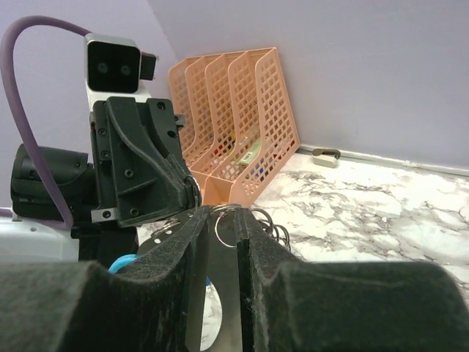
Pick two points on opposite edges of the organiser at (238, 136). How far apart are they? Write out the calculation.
Real size ≈ 38.5 cm
Opposite edges: (222, 54), (252, 202)
Apparent size = √((252 − 222)² + (202 − 54)²) = 151 px
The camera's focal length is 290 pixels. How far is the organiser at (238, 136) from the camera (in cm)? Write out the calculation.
Depth = focal length × real size ÷ apparent size = 290 × 38.5 ÷ 151 = 73.9 cm
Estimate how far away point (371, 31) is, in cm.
51.1
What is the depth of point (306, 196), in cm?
64.8
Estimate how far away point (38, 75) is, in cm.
62.2
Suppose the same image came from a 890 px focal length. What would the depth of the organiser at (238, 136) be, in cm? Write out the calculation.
Depth = focal length × real size ÷ apparent size = 890 × 38.5 ÷ 151 = 226.9 cm
